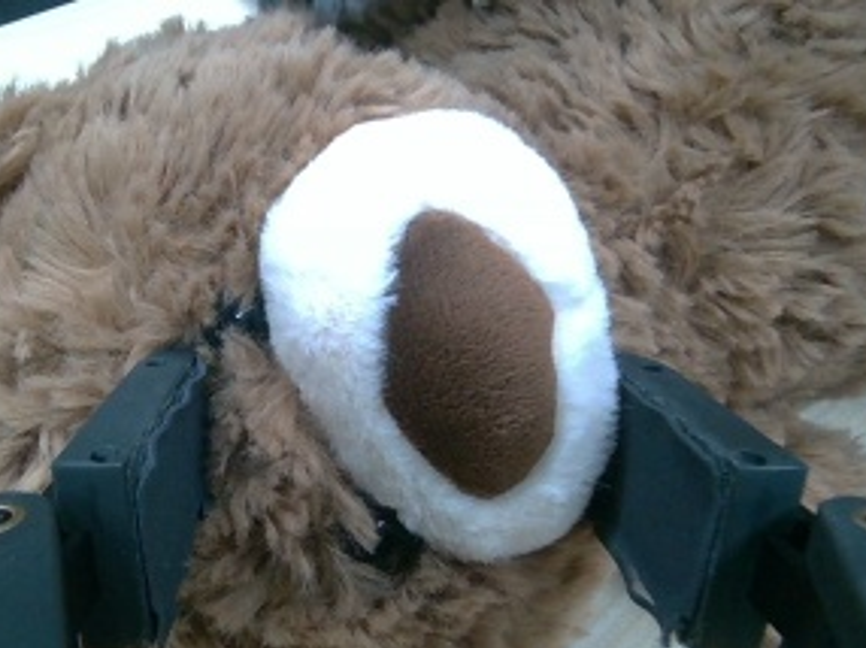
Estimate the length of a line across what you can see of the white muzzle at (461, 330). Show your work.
True size ≈ 4.2 cm
Endpoints: (309, 407), (594, 265)
Size in pixels = sqrt((594 - 309)^2 + (407 - 265)^2) = 318 px
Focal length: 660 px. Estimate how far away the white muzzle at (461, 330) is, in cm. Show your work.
Depth = focal length * true size / size in pixels = 660 * 4.2 / 318 = 8.7 cm
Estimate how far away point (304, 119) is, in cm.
9.6
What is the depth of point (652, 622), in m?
0.15
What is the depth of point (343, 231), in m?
0.08
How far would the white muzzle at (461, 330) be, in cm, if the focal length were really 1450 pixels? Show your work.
Depth = focal length * true size / size in pixels = 1450 * 4.2 / 318 = 19.2 cm
